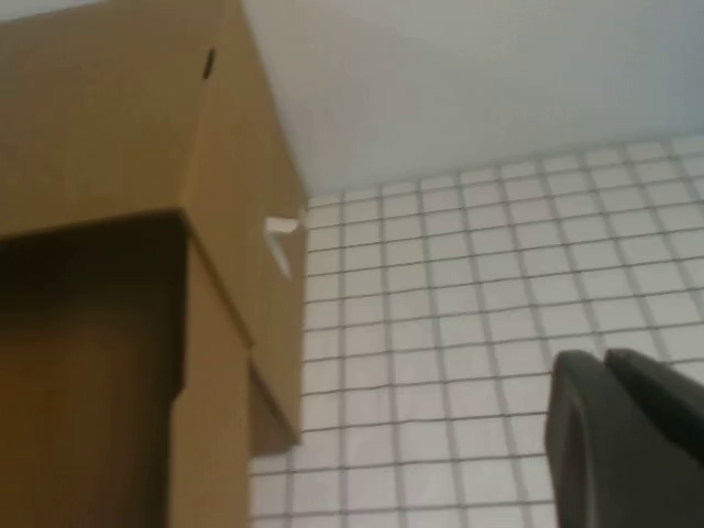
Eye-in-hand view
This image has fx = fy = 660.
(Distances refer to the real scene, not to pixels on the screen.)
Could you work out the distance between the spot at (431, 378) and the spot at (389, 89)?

approx. 303 mm

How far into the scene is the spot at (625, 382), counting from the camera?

approx. 101 mm

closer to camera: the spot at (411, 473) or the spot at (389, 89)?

the spot at (411, 473)

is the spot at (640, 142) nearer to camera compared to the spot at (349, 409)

no

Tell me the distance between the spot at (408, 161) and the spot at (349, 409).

approx. 305 mm

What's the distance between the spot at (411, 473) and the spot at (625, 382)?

approx. 450 mm

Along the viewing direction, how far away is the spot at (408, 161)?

approx. 748 mm

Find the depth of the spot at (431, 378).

approx. 581 mm

